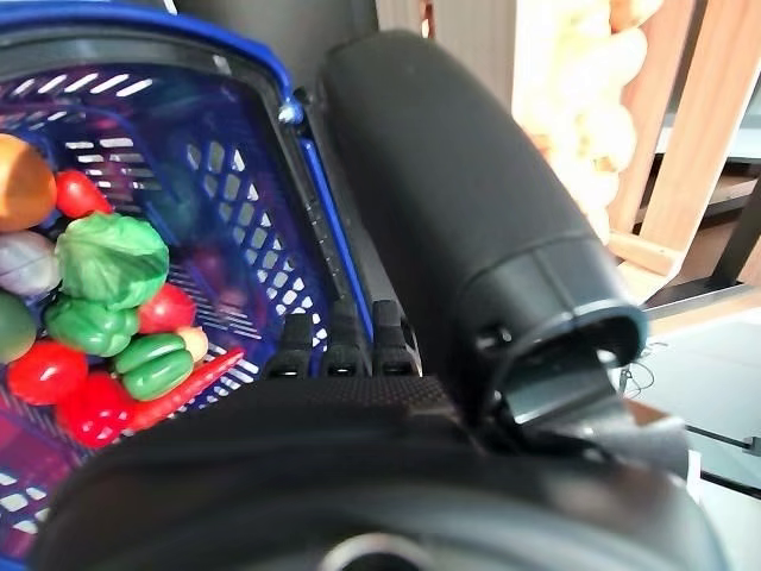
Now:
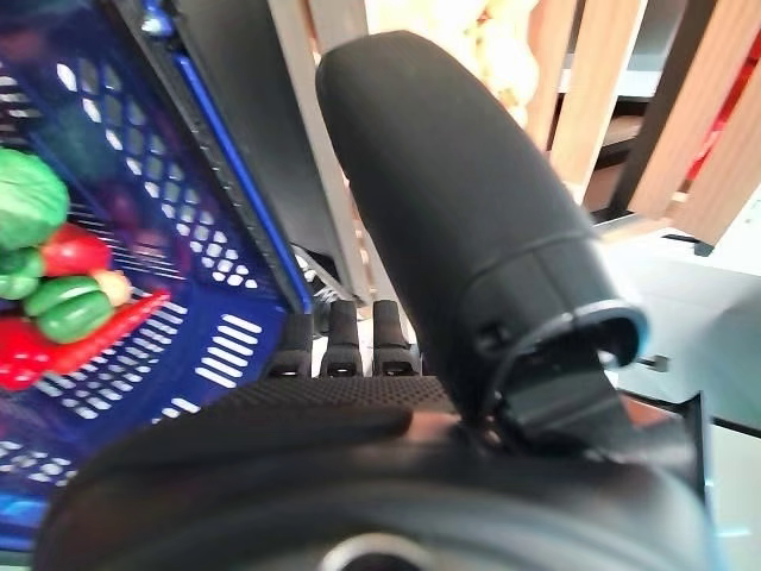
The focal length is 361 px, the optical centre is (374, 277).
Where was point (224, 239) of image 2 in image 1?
[309, 304]
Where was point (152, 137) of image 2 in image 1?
[264, 211]
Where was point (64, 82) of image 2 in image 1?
[190, 161]
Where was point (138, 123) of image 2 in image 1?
[254, 199]
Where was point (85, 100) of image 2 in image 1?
[206, 177]
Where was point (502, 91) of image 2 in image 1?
[598, 159]
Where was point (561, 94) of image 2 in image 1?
[659, 155]
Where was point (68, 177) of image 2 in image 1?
[171, 242]
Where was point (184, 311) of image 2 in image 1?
[256, 369]
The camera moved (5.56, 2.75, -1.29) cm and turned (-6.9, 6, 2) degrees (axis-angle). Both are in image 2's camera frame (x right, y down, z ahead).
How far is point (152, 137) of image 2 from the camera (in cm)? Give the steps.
In image 1: (264, 211)
Lens distortion: small
With the camera's turn undone = (264, 211) rotated by (6.9, -6, -2) degrees = (214, 166)
Parallax in x = 214 - 152 = 62 px
Pixels from centre = 214 - 374 = -160 px
Depth = (focal length * move right - pixels from centre * move ahead) / parallax = (361 * 5.56 - (-160) * (-1.29)) / 62 = (2007.16 - 206.4) / 62 = 1800.76 / 62 = 29.0 cm
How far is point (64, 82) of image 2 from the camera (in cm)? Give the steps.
In image 1: (190, 161)
Lens distortion: small
With the camera's turn undone = (190, 161) rotated by (6.9, -6, -2) degrees = (123, 109)
Parallax in x = 123 - 64 = 59 px
Pixels from centre = 123 - 374 = -251 px
Depth = (focal length * move right - pixels from centre * move ahead) / parallax = (361 * 5.56 - (-251) * (-1.29)) / 59 = (2007.16 - 323.79) / 59 = 1683.37 / 59 = 28.5 cm
